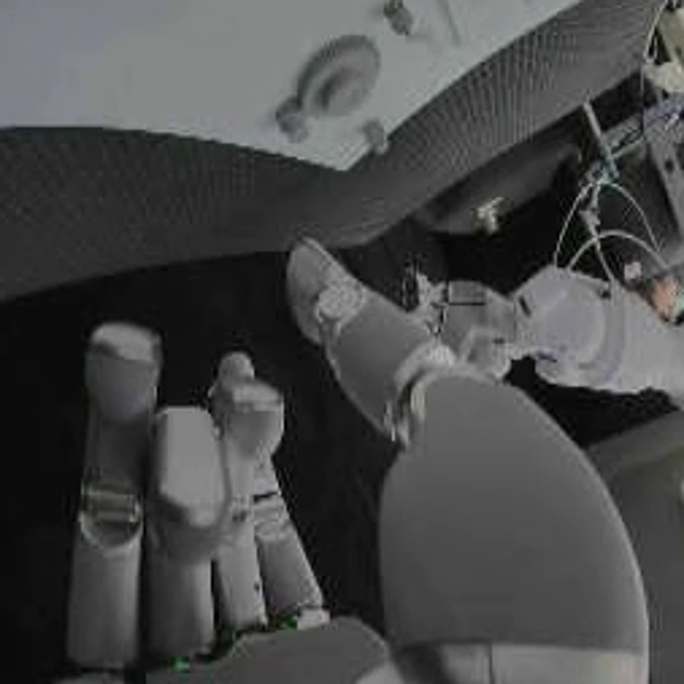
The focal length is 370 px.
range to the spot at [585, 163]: 1245 mm
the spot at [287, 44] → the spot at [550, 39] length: 306 mm
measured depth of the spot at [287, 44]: 194 mm
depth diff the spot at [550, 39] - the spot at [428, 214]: -1163 mm
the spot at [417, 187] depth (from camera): 654 mm
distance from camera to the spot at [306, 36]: 195 mm
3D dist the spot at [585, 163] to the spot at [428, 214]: 677 mm
